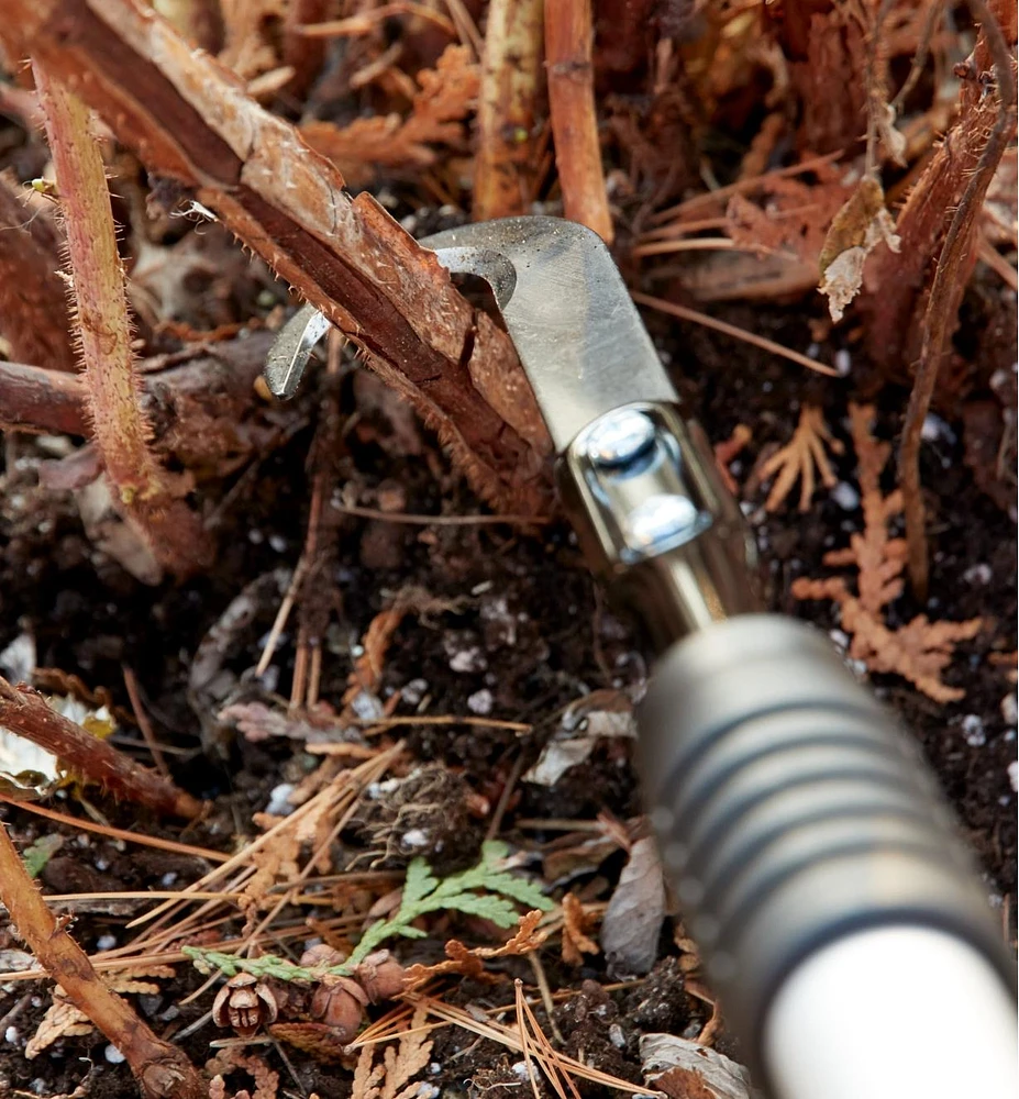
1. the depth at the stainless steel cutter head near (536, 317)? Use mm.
291 mm
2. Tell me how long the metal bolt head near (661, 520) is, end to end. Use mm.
11 mm
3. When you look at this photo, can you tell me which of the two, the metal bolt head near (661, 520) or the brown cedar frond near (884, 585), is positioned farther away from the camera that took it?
The brown cedar frond
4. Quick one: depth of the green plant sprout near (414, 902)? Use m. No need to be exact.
0.33 m
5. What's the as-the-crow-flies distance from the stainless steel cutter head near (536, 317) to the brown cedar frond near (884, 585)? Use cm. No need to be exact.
13 cm
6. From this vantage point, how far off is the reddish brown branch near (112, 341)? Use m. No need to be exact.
0.32 m
